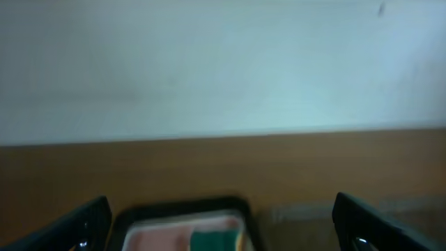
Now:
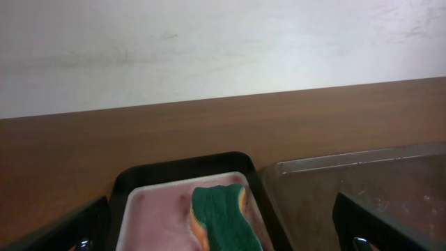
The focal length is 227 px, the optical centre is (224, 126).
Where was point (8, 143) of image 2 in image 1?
[11, 170]
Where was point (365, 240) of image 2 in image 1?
on the gripper
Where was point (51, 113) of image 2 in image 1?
[57, 141]
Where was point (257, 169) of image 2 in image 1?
[254, 214]
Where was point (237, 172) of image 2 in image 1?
[235, 216]
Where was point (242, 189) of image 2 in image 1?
[239, 236]
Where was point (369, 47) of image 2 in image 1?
[364, 97]
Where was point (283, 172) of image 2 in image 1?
[279, 220]
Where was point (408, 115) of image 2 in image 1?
[402, 166]
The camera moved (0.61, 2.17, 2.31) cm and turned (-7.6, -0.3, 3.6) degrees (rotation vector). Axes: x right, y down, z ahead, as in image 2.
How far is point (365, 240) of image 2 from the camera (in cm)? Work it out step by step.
Match in image 1: it moves with the camera, so can't triangulate
Depth ~ 7.6 cm
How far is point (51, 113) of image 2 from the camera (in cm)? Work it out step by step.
Match in image 1: (57, 141)
Lens distortion: small
Without the rotation = (57, 141) rotated by (7.6, 0.3, -3.6) degrees = (60, 121)
Parallax in x = 60 - 51 = 9 px, too small to triangulate
Depth ~ 59.9 cm
